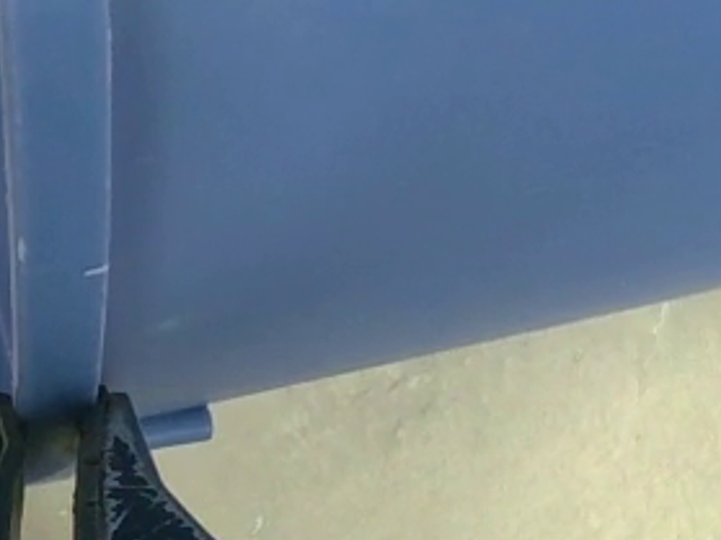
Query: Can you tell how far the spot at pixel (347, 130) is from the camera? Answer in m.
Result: 0.128m.
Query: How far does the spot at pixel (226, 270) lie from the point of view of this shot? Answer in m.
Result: 0.133m.
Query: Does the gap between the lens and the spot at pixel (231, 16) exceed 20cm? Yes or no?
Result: No.
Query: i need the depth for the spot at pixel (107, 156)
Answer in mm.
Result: 109mm.
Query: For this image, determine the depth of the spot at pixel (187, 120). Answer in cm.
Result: 11.7cm.
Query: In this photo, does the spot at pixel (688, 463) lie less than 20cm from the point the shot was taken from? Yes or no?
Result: No.
